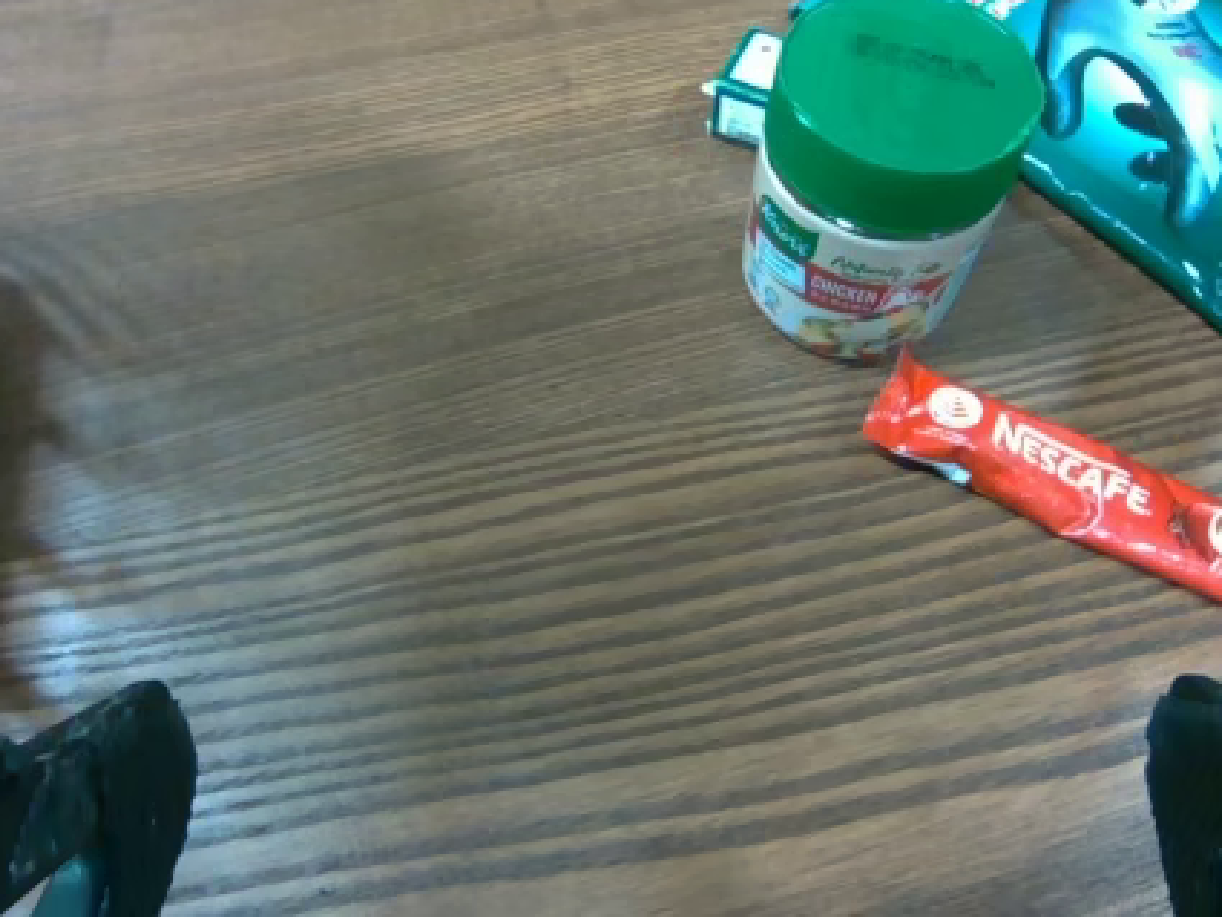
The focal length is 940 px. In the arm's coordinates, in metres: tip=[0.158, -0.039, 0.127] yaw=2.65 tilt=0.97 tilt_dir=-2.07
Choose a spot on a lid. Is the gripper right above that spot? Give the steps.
Lid: pixel (907, 99)
Spot straight below the gripper: (658, 839)
Offset right in the picture ≈ 0.056 m
Offset up in the picture ≈ 0.156 m
Picture right, in the arm's axes = (cos(yaw), sin(yaw)) = (cos(2.65), sin(2.65)) = (-0.882, 0.472)
Picture up, in the arm's axes = (-sin(yaw), cos(yaw)) = (-0.472, -0.882)
Move = offset right × picture right + offset up × picture up = 0.056 × (-0.882, 0.472) + 0.156 × (-0.472, -0.882) = (-0.123, -0.111) m
Goal = tip + move = (0.158, -0.039) + (-0.123, -0.111) = (0.035, -0.150) m
Distance to move = √((-0.123)² + (-0.111)²) = 0.166 m
Lined up (within 0.02 m)? 0.166 ≥ 0.02, so no
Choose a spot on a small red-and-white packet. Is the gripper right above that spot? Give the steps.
Small red-and-white packet: pixel (1059, 475)
Spot straight below the gripper: (658, 839)
Offset right in the picture ≈ 0.107 m
Offset up in the picture ≈ 0.090 m
Picture right, in the arm's axes = (cos(yaw), sin(yaw)) = (cos(2.65), sin(2.65)) = (-0.882, 0.472)
Picture up, in the arm's axes = (-sin(yaw), cos(yaw)) = (-0.472, -0.882)
Move = offset right × picture right + offset up × picture up = 0.107 × (-0.882, 0.472) + 0.090 × (-0.472, -0.882) = (-0.137, -0.029) m
Goal = tip + move = (0.158, -0.039) + (-0.137, -0.029) = (0.021, -0.068) m
Distance to move = √((-0.137)² + (-0.029)²) = 0.140 m
Lined up (within 0.02 m)? 0.140 ≥ 0.02, so no
